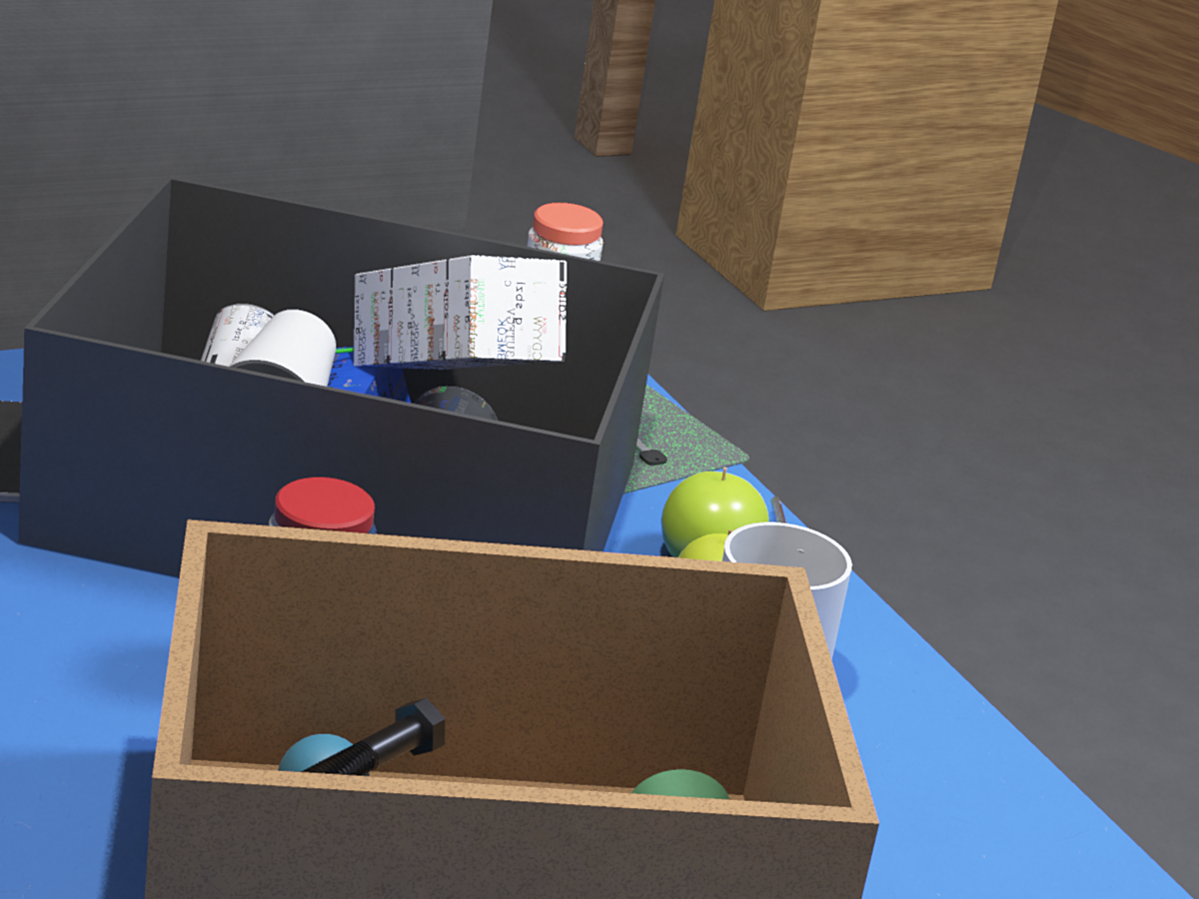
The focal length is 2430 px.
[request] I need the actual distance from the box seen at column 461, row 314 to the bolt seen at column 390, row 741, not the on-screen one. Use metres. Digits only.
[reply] 0.35
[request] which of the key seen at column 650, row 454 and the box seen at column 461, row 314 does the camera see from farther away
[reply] key
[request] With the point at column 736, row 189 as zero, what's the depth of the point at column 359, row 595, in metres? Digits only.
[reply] -2.50
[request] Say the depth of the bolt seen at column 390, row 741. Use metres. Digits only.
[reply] 1.47
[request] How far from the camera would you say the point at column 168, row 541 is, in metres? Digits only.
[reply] 1.71
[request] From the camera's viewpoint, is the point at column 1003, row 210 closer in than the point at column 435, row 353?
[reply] no
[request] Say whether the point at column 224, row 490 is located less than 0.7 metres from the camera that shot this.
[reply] no
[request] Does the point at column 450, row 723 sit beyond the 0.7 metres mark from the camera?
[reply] yes
